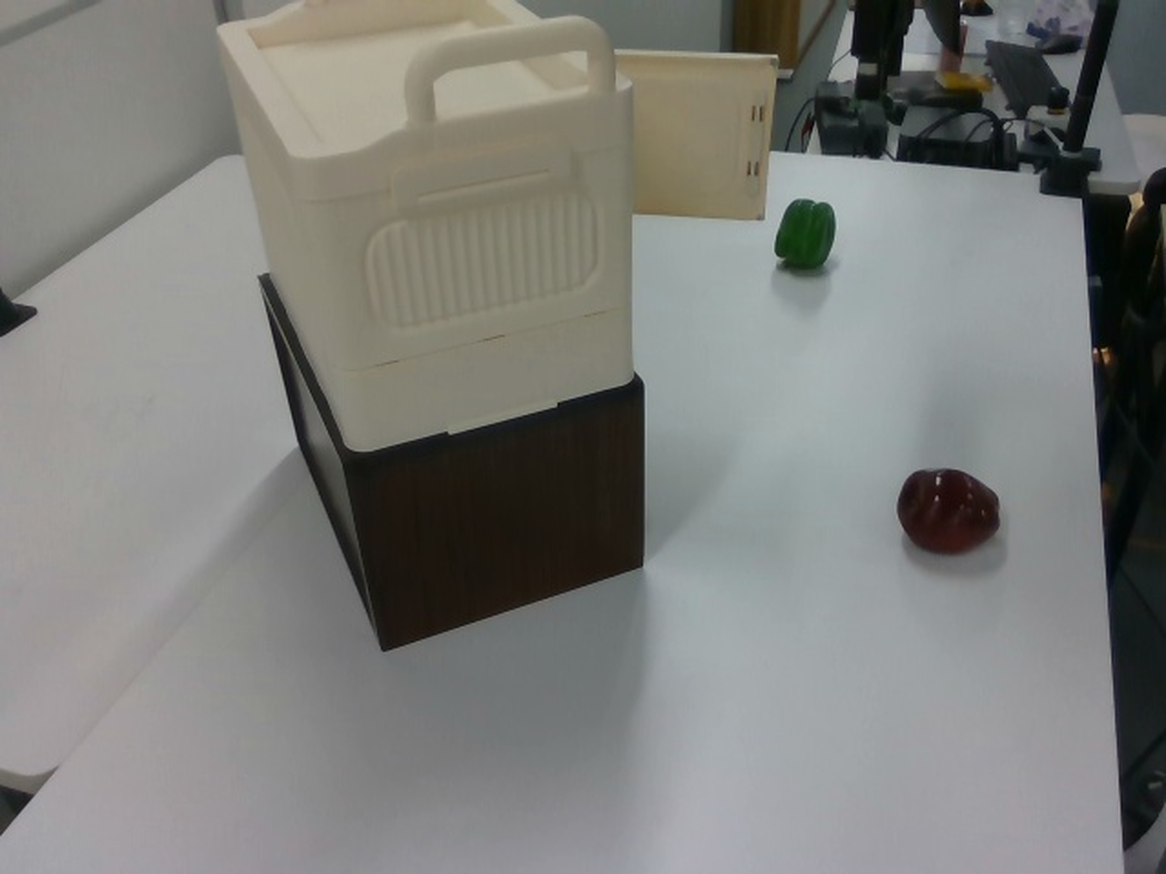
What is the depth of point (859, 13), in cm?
102.4
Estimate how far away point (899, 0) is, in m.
1.048
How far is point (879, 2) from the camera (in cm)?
101.3
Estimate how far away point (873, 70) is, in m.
1.058
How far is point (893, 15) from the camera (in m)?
1.048
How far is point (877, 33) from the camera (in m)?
1.024
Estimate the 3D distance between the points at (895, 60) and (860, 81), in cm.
10.1
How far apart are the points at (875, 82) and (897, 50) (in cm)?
9.6
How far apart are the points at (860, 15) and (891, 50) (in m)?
0.128
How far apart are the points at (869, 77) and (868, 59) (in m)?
0.024
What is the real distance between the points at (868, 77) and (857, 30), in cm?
5.0
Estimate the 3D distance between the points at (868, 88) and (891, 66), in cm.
9.8
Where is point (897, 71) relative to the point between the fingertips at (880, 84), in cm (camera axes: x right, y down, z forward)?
2.4, -2.2, 2.8
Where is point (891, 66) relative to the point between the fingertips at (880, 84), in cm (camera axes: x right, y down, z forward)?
1.9, -2.8, 2.8
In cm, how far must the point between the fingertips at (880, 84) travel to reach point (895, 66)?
4.4
